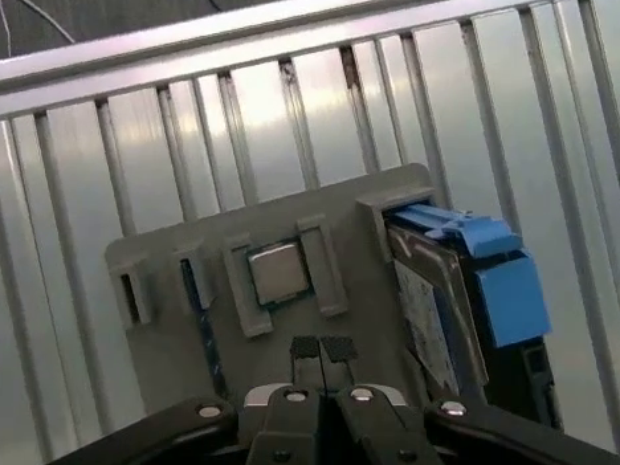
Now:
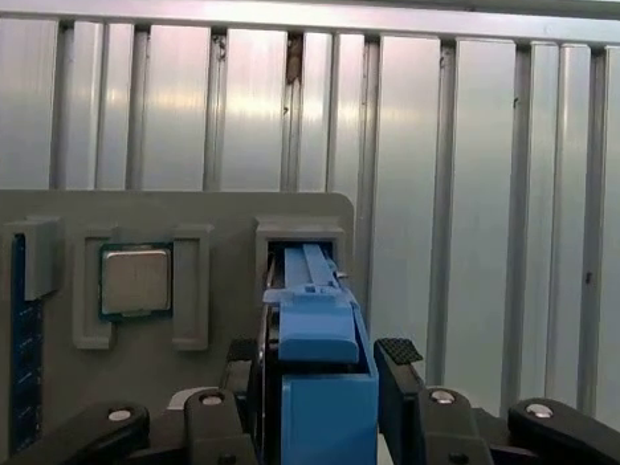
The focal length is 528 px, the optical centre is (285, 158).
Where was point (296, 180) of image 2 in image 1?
[377, 162]
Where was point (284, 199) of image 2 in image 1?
[373, 179]
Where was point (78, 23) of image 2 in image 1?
[172, 84]
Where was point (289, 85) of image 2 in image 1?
[349, 89]
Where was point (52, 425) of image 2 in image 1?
[241, 404]
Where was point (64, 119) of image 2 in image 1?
[180, 163]
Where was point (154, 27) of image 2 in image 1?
[233, 71]
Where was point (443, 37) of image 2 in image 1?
[460, 20]
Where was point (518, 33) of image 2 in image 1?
[517, 1]
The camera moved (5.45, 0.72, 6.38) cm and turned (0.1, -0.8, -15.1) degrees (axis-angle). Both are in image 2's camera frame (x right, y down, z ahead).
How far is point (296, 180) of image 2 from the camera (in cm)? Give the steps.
Same point in image 1: (377, 162)
Lens distortion: small
Corrected for the turn = (377, 162) rotated by (-0.1, 0.8, 15.1) degrees = (380, 188)
Disparity in x = 380 − 296 = 84 px
Pixels from centre = 380 − 285 = 95 px
Depth = (focal length × move right − pixels from centre × move ahead) ÷ disparity = (528 × 5.45 − 95 × 6.38) ÷ 84 = (2877.6 − 606.1) ÷ 84 = 2271.5 ÷ 84 = 27.0 cm
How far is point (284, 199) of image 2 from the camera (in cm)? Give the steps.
Same point in image 1: (373, 179)
Lens distortion: small
Corrected for the turn = (373, 179) rotated by (-0.1, 0.8, 15.1) degrees = (372, 203)
Disparity in x = 372 − 284 = 88 px
Pixels from centre = 372 − 285 = 87 px
Depth = (focal length × move right − pixels from centre × move ahead) ÷ disparity = (528 × 5.45 − 87 × 6.38) ÷ 88 = (2877.6 − 555.06) ÷ 88 = 2322.54 ÷ 88 = 26.4 cm
